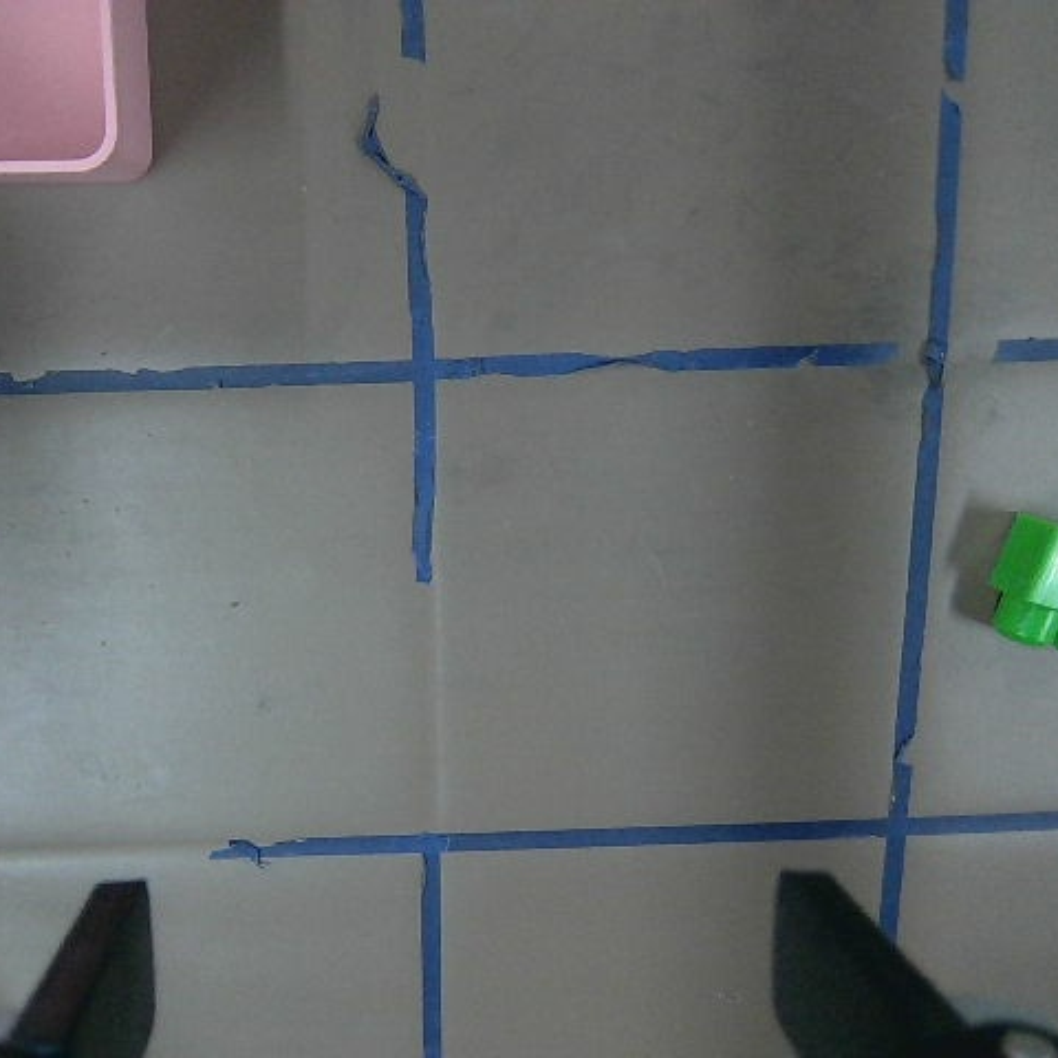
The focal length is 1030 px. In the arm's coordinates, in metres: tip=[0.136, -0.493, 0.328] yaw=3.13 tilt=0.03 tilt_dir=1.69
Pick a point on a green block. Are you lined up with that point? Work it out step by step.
Green block: at (1034, 578)
Spot straight below the gripper: (404, 548)
Gap right in the picture ~ 0.286 m
Gap up in the picture ~ -0.016 m
Picture right, in the arm's axes = (cos(yaw), sin(yaw)) = (cos(3.13), sin(3.13)) = (-1.000, 0.012)
Picture up, in the arm's axes = (-sin(yaw), cos(yaw)) = (-0.012, -1.000)
Move = gap right * picture right + gap up * picture up = 0.286 * (-1.000, 0.012) + (-0.016) * (-0.012, -1.000) = (-0.286, 0.019) m
New position = tip + move = (0.136, -0.493) + (-0.286, 0.019) = (-0.150, -0.474) m
Length of the move = sqrt((-0.286)**2 + 0.019**2) = 0.287 m
Lined up (within 0.02 m)? 0.287 >= 0.02, so no
